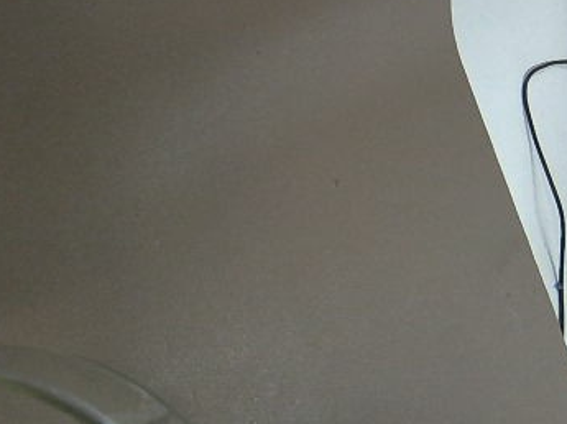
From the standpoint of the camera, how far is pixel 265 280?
0.907ft

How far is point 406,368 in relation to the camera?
12.66 inches

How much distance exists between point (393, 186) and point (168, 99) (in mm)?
118

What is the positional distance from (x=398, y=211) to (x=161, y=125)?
0.404ft

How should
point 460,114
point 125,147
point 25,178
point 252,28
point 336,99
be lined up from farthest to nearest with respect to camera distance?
point 460,114, point 336,99, point 252,28, point 125,147, point 25,178

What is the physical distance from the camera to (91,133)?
23.7 centimetres

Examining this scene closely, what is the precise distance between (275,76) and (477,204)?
0.134 metres

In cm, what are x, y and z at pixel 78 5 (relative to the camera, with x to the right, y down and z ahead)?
(-6.6, -6.6, 23.9)

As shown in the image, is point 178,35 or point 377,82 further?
point 377,82

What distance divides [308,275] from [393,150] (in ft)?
0.257

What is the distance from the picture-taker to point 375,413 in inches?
12.03

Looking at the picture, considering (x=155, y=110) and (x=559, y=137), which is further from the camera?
(x=559, y=137)

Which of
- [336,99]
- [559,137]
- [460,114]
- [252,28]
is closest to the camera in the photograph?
[252,28]

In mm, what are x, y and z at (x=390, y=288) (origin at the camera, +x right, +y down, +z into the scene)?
(45, 32, 322)

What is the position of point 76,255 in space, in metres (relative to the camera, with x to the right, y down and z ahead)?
(-0.062, 0.013, 0.228)

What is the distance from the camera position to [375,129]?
330 millimetres

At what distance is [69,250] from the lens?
22.7 cm

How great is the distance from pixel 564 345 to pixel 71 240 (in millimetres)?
283

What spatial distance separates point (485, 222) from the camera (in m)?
0.374

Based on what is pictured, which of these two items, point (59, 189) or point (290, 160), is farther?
point (290, 160)

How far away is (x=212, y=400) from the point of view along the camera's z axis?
0.833 feet

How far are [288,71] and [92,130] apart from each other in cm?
9.3

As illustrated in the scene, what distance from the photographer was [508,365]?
14.62 inches
